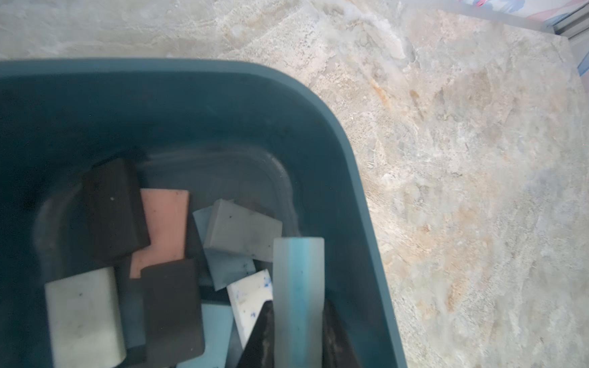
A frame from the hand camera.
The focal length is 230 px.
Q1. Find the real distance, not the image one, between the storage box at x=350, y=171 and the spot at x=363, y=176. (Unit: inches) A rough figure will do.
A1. 4 in

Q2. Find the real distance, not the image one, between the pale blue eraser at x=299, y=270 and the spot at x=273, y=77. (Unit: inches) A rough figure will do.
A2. 3 in

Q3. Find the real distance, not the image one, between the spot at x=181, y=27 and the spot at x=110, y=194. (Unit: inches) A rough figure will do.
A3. 5 in

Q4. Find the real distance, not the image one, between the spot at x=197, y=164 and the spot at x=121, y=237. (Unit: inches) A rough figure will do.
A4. 2 in

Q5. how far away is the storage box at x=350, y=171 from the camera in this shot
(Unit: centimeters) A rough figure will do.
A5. 11 cm

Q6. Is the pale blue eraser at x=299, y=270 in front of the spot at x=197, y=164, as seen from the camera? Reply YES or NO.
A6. YES

